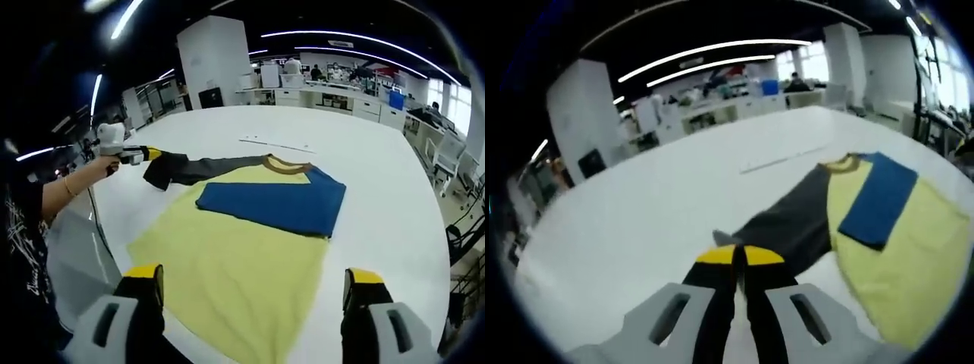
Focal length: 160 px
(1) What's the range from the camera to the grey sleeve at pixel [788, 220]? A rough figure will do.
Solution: 246mm
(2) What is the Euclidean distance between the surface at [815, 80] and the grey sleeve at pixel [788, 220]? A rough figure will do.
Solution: 4560mm
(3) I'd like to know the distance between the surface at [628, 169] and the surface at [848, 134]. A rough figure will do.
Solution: 1006mm
